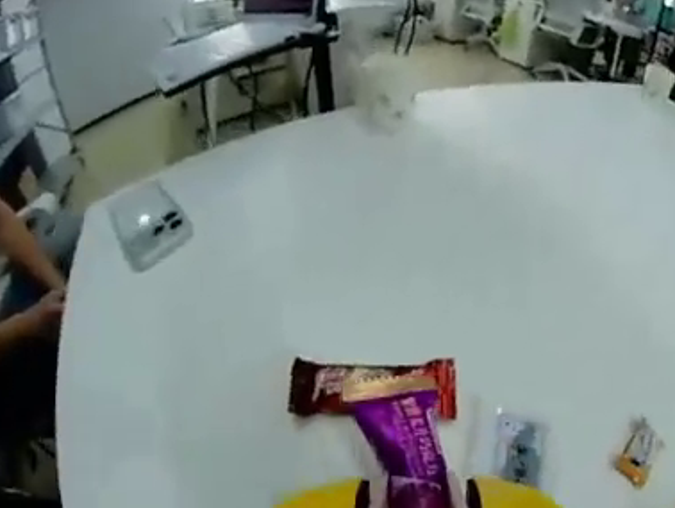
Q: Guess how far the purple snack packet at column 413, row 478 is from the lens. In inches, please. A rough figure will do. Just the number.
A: 4
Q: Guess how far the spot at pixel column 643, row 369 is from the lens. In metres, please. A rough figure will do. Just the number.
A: 0.18
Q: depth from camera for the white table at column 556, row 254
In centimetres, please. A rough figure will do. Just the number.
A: 27
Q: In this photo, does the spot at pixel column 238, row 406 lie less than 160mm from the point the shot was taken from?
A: no
